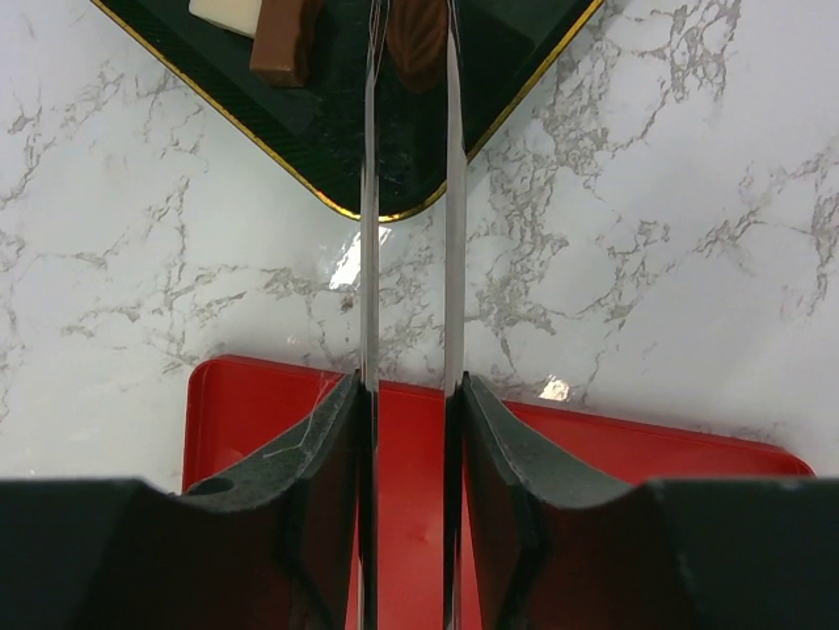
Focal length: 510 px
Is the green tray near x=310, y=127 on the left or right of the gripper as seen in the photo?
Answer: left
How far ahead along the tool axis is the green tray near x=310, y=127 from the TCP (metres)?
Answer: around 0.108 m
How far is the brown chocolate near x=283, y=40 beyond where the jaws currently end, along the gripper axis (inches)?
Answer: around 4.3 in
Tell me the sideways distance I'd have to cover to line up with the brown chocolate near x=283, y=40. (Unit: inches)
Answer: 1.7 in left
